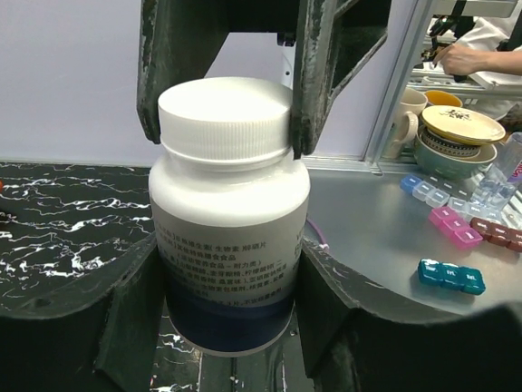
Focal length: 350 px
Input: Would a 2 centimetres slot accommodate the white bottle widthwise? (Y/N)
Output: N
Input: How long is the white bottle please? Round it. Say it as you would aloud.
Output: nine centimetres
